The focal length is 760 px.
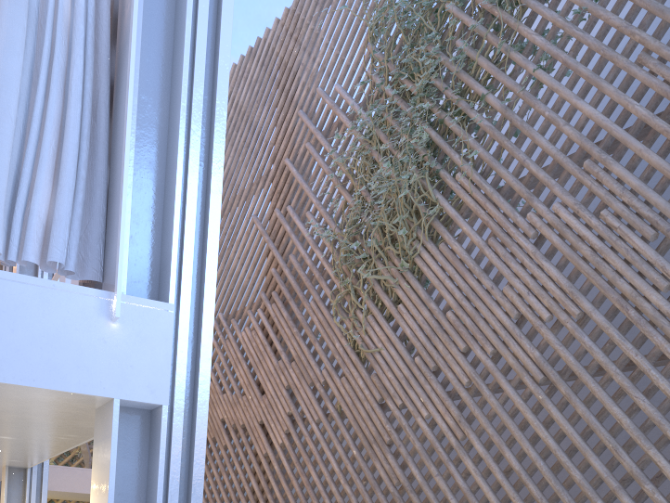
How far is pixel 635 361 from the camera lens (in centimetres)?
254

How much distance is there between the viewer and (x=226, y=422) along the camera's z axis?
477 centimetres

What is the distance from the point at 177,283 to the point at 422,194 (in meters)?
2.53

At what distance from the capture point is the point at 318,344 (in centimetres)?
412

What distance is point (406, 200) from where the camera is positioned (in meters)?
3.75

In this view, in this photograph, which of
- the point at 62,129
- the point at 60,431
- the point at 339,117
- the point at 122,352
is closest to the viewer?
the point at 122,352

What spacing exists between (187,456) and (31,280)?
1.17ft

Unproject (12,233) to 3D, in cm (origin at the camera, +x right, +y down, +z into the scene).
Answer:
(-53, -3, 133)

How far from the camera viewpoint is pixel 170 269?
1314mm

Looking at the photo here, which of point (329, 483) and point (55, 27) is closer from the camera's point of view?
point (55, 27)

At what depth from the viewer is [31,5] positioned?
146 centimetres

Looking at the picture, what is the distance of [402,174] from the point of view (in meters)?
3.91

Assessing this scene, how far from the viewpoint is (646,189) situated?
8.99 feet

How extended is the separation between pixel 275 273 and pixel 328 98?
90cm

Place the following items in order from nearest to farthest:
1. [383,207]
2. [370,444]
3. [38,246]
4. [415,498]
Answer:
[38,246], [415,498], [370,444], [383,207]

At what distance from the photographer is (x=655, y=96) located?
291 centimetres

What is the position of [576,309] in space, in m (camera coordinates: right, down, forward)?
(0.83, 0.20, 2.81)

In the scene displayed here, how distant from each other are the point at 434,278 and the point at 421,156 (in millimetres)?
528

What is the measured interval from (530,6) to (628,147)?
0.84 meters

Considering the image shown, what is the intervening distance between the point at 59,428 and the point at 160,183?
567 millimetres

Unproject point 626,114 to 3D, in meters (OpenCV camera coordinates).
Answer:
(0.97, -0.40, 2.99)

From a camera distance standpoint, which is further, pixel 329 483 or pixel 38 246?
pixel 329 483

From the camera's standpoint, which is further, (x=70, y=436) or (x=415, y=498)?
(x=415, y=498)
